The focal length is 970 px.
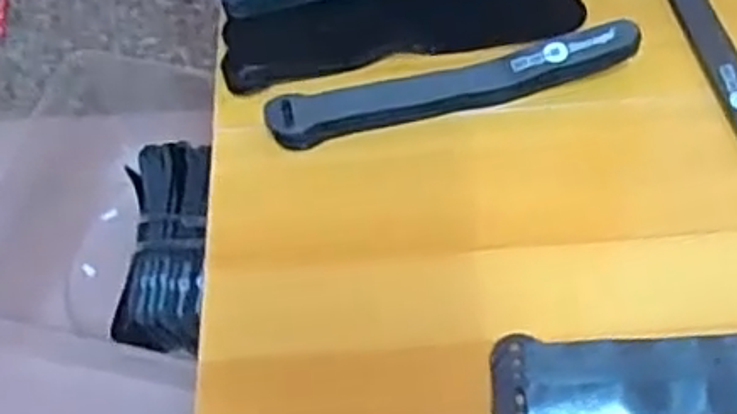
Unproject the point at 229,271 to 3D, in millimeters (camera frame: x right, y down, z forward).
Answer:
(-66, 30, 475)

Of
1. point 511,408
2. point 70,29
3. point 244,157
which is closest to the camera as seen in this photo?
point 511,408

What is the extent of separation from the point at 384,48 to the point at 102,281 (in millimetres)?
640

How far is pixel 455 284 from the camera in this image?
461 mm

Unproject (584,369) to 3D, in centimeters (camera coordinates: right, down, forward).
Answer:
(10.1, 7.6, 44.5)

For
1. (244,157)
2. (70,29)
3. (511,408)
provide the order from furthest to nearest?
1. (70,29)
2. (244,157)
3. (511,408)

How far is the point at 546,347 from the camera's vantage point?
0.448 meters

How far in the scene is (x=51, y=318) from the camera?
41.12 inches

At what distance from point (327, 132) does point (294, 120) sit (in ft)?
0.058

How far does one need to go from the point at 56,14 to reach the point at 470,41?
85.3cm

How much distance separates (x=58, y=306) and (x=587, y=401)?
0.741 metres

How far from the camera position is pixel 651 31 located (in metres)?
0.523

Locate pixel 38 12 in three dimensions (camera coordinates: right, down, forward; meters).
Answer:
(-0.407, -0.243, 1.248)

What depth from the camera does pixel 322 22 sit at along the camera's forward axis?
1.740ft

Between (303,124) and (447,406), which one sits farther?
(303,124)

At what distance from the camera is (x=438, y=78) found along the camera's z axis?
0.516 m

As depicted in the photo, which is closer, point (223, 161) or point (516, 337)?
point (516, 337)

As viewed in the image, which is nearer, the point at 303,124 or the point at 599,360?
the point at 599,360

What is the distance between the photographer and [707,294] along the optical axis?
451 mm

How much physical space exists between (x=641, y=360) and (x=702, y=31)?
0.196 metres

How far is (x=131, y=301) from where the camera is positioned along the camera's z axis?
94.7 cm

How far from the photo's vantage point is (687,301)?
17.79 inches

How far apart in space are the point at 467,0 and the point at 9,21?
876mm
